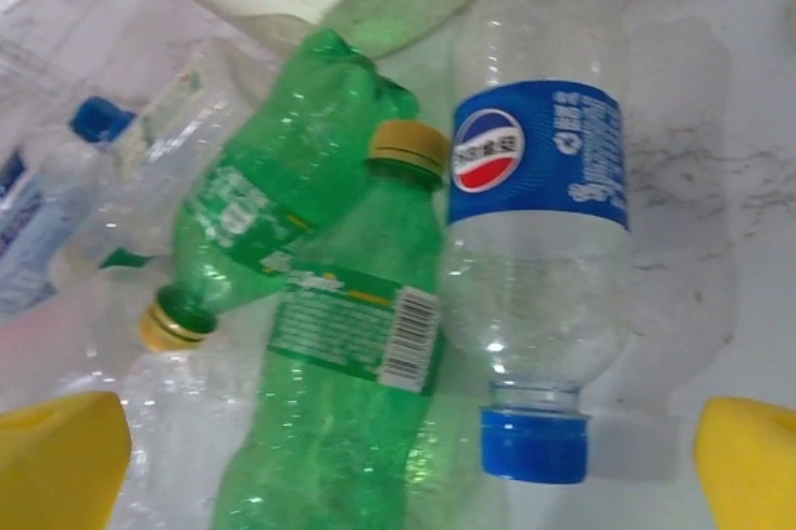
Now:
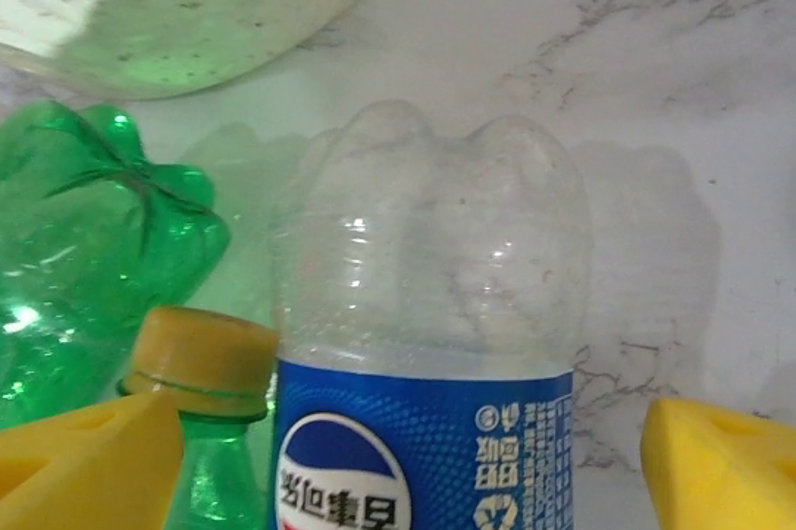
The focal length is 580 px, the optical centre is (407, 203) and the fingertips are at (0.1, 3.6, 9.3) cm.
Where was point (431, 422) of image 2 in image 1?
[531, 99]
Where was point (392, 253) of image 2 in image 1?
[513, 34]
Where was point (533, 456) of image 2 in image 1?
[589, 121]
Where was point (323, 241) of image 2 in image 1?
[478, 38]
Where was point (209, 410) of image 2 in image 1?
[415, 162]
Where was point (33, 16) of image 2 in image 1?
out of view
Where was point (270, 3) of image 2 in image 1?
out of view
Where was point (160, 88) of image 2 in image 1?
[373, 48]
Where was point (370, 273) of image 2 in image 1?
[502, 43]
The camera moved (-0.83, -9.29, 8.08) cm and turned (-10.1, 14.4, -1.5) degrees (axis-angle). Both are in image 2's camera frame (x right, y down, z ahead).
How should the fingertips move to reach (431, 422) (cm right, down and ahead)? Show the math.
Same point in image 1: (531, 99)
Lens distortion: small
Without the rotation = (531, 99) rotated by (10.1, -14.4, 1.5) degrees = (389, -6)
Shift in y = -6 − 422 = -428 px
Pixels from centre = -6 − 203 = -209 px
Depth = (focal length × move down − pixels from centre × move ahead) ÷ shift = (580 × (-9.29) − (-209) × 8.08) ÷ (-428) = (-5388.2 − (-1688.72)) ÷ (-428) = -3699.48 ÷ (-428) = 8.6 cm
Right of the camera = (x − centre x) × depth ÷ focal length = (431 − 407) × 8.6 ÷ 580 = 0.4 cm
Down from the camera = (y − centre y) × depth ÷ focal length = (422 − 203) × 8.6 ÷ 580 = 3.2 cm
Offset = (right, down, depth) − fingertips = (0.4, 3.2, 8.6) − (0.1, 3.6, 9.3) = (0.3, -0.4, -0.7) cm
Would closing now pinch that exact spot? yes
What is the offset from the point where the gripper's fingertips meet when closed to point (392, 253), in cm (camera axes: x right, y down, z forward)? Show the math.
Same point in image 1: (513, 34)
Lens distortion: small
Without the rotation = (513, 34) rotated by (10.1, -14.4, 1.5) degrees = (374, -80)
Shift in y = -80 − 253 = -333 px
Pixels from centre = -80 − 203 = -283 px
Depth = (focal length × move down − pixels from centre × move ahead) ÷ shift = (580 × (-9.29) − (-283) × 8.08) ÷ (-333) = (-5388.2 − (-2286.64)) ÷ (-333) = -3101.56 ÷ (-333) = 9.3 cm
Right of the camera = (x − centre x) × depth ÷ focal length = (392 − 407) × 9.3 ÷ 580 = -0.2 cm
Down from the camera = (y − centre y) × depth ÷ focal length = (253 − 203) × 9.3 ÷ 580 = 0.8 cm
Offset = (right, down, depth) − fingertips = (-0.2, 0.8, 9.3) − (0.1, 3.6, 9.3) = (-0.3, -2.8, 0.0) cm
Would closing now pinch that exact spot? no
